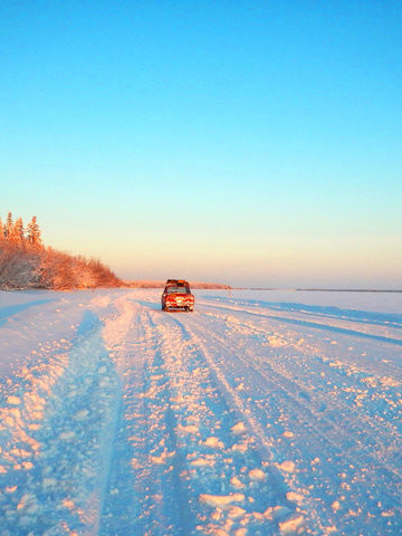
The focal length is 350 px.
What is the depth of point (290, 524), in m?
2.897
